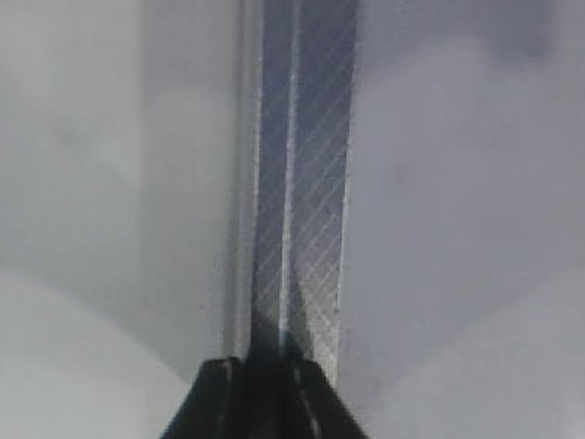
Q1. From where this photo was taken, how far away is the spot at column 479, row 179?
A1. Approximately 134 millimeters

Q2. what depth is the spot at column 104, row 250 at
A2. Approximately 127 millimeters

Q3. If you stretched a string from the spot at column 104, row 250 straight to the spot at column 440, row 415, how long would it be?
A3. Approximately 73 millimeters

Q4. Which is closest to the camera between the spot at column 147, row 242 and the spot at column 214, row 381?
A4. The spot at column 214, row 381

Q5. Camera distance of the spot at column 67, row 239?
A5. Approximately 125 millimeters

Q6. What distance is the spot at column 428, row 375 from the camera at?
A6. Approximately 141 millimeters

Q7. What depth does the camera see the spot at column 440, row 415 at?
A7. Approximately 143 millimeters

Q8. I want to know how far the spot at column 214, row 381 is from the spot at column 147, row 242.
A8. Approximately 34 millimeters

